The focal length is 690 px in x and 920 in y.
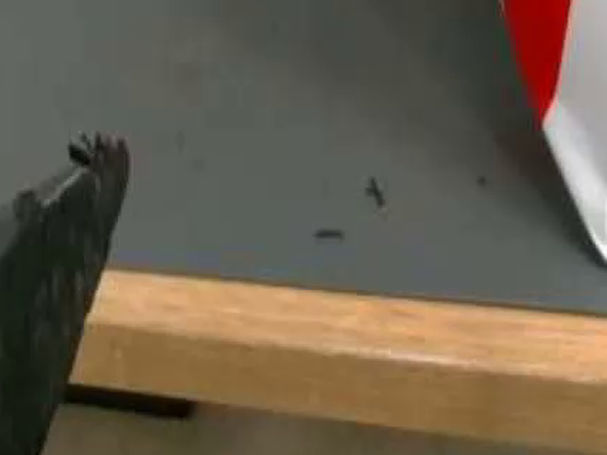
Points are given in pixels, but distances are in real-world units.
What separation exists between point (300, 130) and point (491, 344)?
123 mm

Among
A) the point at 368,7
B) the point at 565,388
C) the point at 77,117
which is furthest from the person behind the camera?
the point at 368,7

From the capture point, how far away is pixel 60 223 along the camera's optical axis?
4.13 inches

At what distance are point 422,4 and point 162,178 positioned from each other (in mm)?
186

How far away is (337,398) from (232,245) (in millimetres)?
58

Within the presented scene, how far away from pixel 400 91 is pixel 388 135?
33mm

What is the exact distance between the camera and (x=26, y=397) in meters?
0.094

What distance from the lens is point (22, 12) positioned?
413 millimetres

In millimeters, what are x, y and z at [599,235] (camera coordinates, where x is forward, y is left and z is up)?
(229, -101, -2)

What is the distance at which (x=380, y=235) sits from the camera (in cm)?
25.2

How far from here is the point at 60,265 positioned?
0.342 ft

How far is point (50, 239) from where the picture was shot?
10.2 cm

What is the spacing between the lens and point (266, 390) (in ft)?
0.757

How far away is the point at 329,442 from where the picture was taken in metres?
1.191

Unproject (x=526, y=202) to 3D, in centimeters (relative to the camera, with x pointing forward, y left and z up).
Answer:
(25.8, -8.6, 0.7)

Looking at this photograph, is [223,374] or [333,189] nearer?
[223,374]

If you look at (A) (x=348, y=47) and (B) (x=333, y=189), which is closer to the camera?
(B) (x=333, y=189)

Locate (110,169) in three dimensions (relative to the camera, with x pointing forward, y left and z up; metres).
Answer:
(0.122, 0.033, 0.008)

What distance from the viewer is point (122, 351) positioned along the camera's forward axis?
0.236m

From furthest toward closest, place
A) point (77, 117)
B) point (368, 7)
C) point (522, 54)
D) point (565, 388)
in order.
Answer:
point (368, 7) > point (77, 117) > point (522, 54) > point (565, 388)

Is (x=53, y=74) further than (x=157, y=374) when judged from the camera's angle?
Yes

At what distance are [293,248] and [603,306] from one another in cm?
10.6

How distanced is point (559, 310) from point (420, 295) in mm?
45
